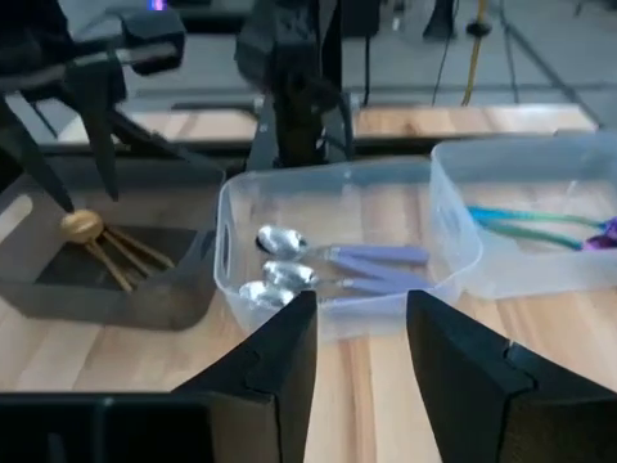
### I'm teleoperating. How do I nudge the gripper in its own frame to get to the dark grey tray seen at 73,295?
0.206 meters to the left, then 0.099 meters down, then 0.181 meters forward

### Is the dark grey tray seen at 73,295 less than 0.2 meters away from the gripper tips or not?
no

